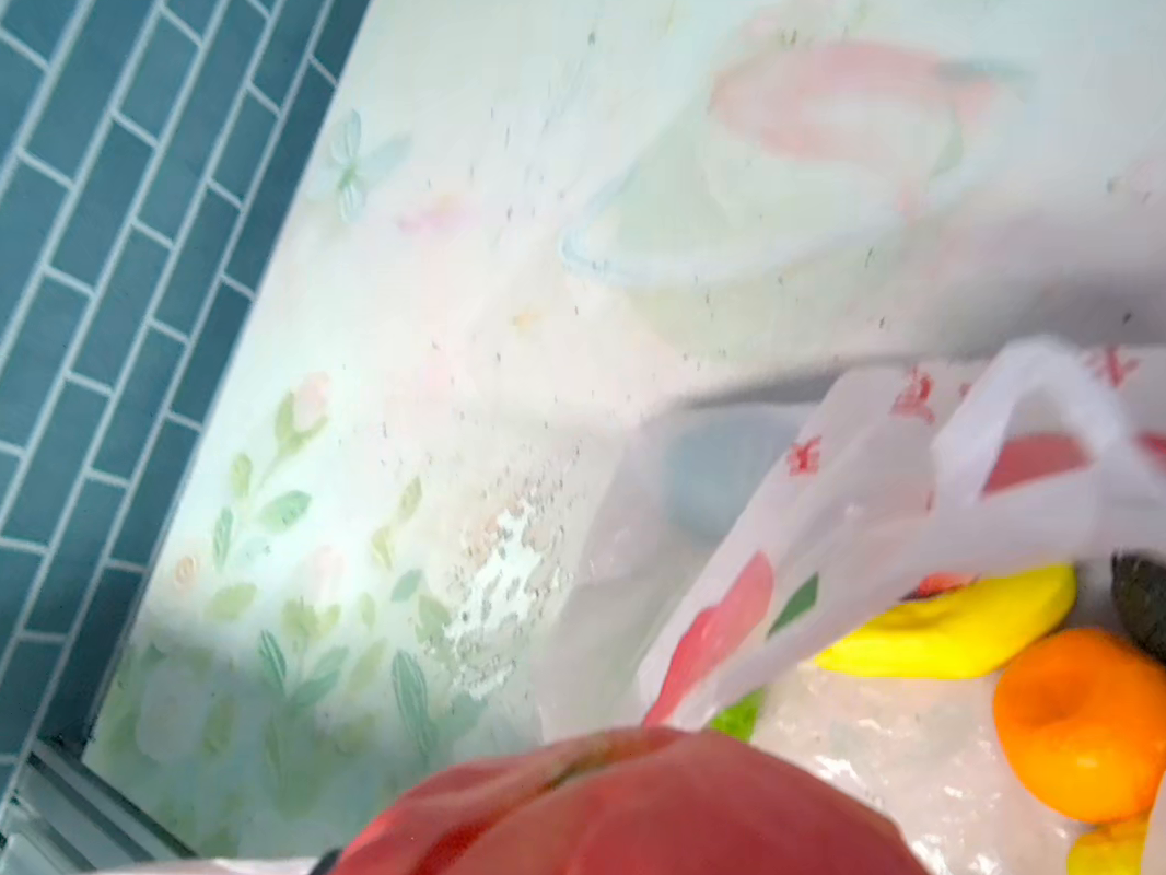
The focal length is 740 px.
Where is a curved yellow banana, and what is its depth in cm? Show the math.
Location: (948, 637)
Edge pixels: (938, 595), (963, 678)
Size in pixels = √((963 - 938)² + (678 - 595)²) = 87 px
Physical size ≈ 3.3 cm
Depth = focal length × physical size / size in pixels = 740 × 3.3 / 87 = 28.1 cm
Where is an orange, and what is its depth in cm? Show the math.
Location: (1094, 714)
Edge pixels: (1039, 798), (1138, 649)
Size in pixels = √((1138 - 1039)² + (798 - 649)²) = 179 px
Physical size ≈ 6.0 cm
Depth = focal length × physical size / size in pixels = 740 × 6.0 / 179 = 24.8 cm
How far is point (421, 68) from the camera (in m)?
0.631
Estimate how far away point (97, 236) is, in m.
0.578
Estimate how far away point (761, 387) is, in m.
0.398
